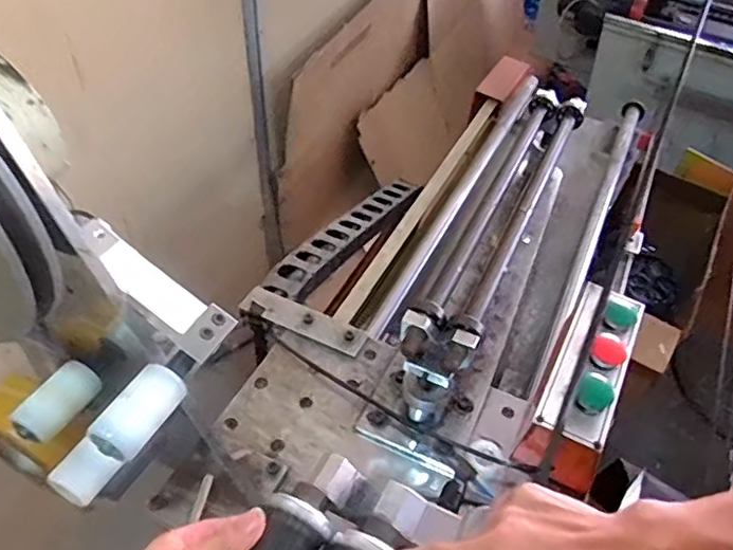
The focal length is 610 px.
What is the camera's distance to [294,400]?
27.53 inches

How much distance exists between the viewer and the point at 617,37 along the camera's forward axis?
1958 millimetres

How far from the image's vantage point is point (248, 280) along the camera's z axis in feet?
5.31

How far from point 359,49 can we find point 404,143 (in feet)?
1.20

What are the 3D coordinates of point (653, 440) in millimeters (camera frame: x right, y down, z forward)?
(707, 409, 1463)

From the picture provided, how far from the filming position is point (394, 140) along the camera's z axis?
2089 millimetres

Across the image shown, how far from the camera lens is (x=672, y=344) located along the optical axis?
1251 millimetres

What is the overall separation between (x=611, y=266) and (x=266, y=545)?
2.498ft

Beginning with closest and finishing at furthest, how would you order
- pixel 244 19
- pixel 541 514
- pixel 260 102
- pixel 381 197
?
1. pixel 541 514
2. pixel 381 197
3. pixel 244 19
4. pixel 260 102

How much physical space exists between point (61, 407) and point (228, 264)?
3.612ft

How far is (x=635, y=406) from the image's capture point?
147.7 centimetres

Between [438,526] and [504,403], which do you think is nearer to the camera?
[438,526]

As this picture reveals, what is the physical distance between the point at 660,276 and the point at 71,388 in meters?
1.54

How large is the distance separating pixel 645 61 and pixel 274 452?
1.87m

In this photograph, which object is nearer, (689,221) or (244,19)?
(244,19)

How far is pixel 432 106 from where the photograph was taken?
2.15 m

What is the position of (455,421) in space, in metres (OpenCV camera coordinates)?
(0.100, 0.164, 0.679)

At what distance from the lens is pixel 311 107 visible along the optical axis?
161.2cm

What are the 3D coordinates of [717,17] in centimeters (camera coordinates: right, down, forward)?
(128.2, -94.2, 214.9)

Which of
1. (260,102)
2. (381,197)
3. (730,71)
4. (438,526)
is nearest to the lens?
(438,526)

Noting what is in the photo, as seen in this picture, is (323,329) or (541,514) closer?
(541,514)

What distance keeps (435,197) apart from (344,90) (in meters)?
0.94

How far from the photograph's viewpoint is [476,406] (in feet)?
2.25
